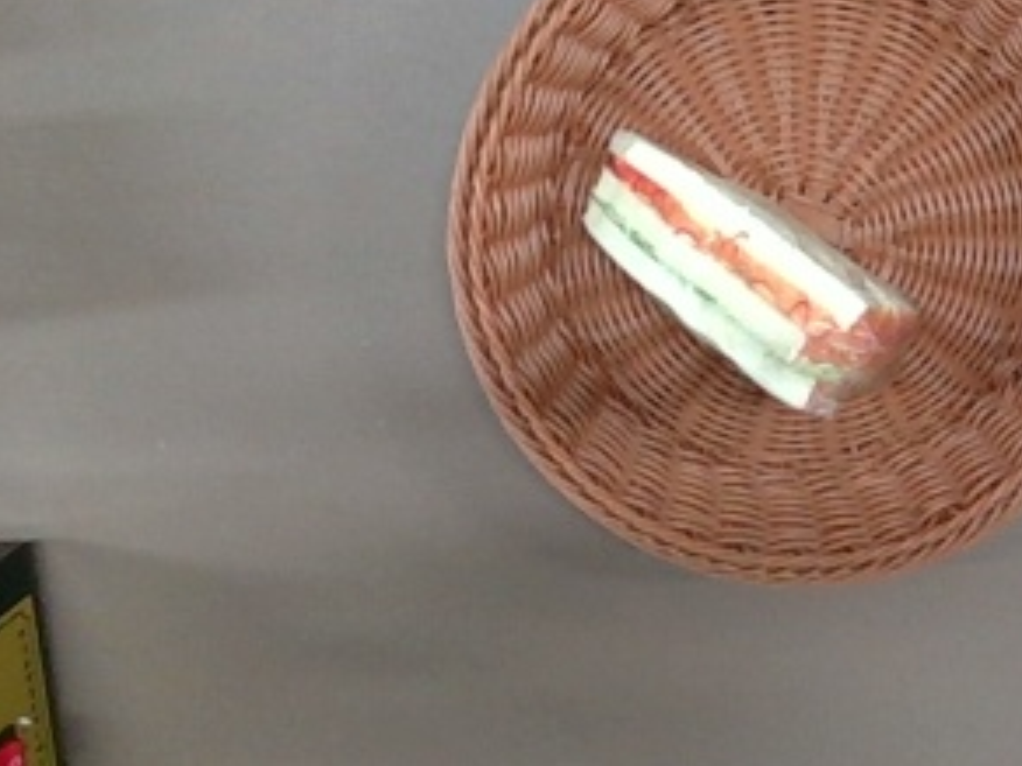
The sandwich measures 5.7 cm across.
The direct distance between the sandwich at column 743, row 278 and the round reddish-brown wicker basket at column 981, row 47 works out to 15.9 cm.
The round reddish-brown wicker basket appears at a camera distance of 57.9 cm.
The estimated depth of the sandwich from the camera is 51.5 cm.
